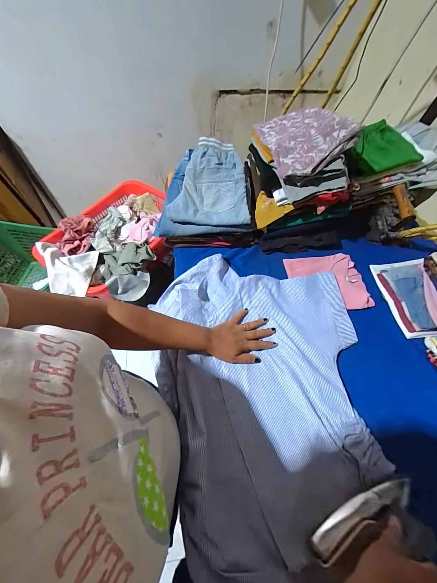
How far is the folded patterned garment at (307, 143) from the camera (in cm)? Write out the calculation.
Endpoints: (264, 160), (359, 124)
Physical span ≈ 25.1 cm
Span in pixels = sqrt((359 - 264)^2 + (160 - 124)^2) = 102 px
Focal length ≈ 220 px
Depth = focal length * physical span / span in pixels = 220 * 25.1 / 102 = 54.1 cm
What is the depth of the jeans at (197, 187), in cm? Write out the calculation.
Endpoints: (204, 136), (204, 234)
Physical span ≈ 26.8 cm
Span in pixels = 234 - 136 = 98 px
Depth = focal length * physical span / span in pixels = 220 * 26.8 / 98 = 60.2 cm
